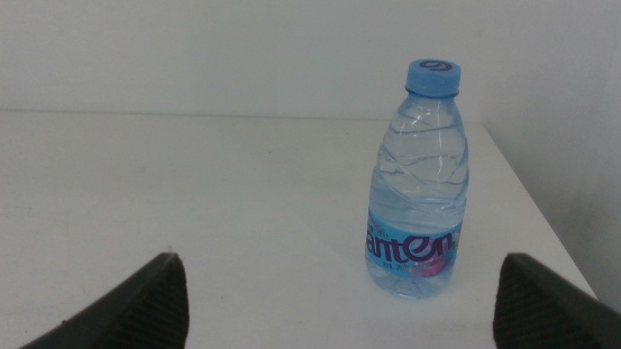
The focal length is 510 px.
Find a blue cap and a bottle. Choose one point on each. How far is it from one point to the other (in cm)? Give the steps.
Blue cap: at (434, 75), depth ≈ 30.2 cm
Bottle: at (419, 180), depth ≈ 32.7 cm
Gap in the image plane ≈ 6.3 cm
Depth gap = 32.7 − 30.2 = 2.5 cm
Distance = √(gap in the image plane² + depth gap²) = √(6.3² + 2.5²) = 6.8 cm
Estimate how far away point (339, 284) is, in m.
0.39
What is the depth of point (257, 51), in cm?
62.2
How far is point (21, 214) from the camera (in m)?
0.44
